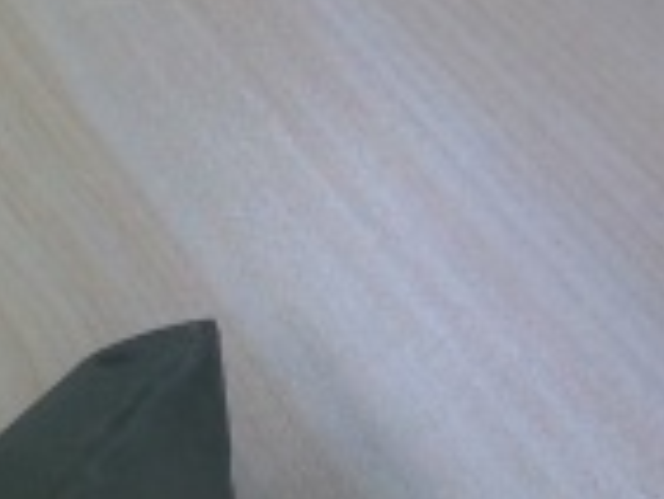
Weighing the surface at (110, 218) against the surface at (638, 435) for camera distance, the nearer is the surface at (638, 435).
The depth of the surface at (553, 303) is 0.112 metres.
The surface at (176, 181) has a depth from the camera of 0.131 metres.
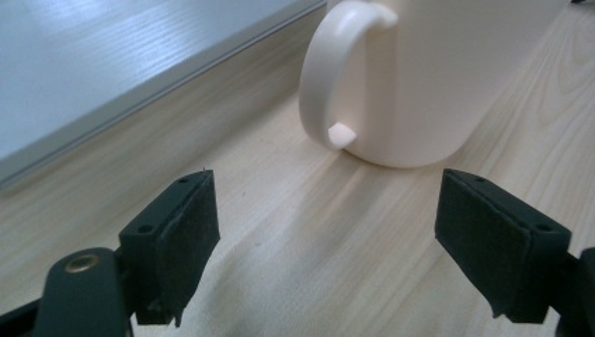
Weighing the surface at (31, 149) against the surface at (166, 28) for camera distance, the nearer is the surface at (31, 149).
The depth of the surface at (178, 278) is 0.071 metres.
The surface at (268, 17) has a depth from the camera of 0.192 metres.
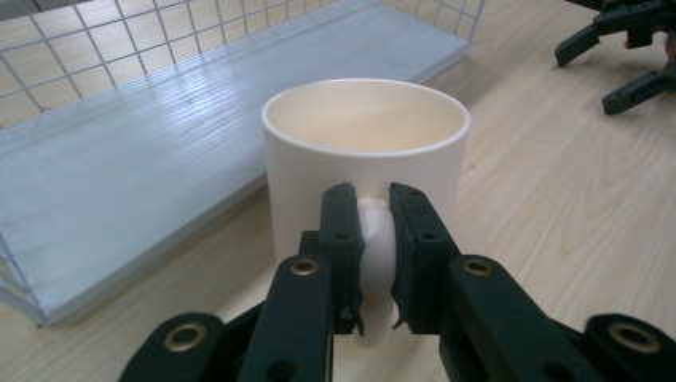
Weighing the surface at (396, 109) against the surface at (622, 101) for camera distance, the nearer is the surface at (396, 109).
The depth of the surface at (515, 167) is 0.260 metres.
The surface at (565, 148) has a depth from the camera of 0.278 metres.
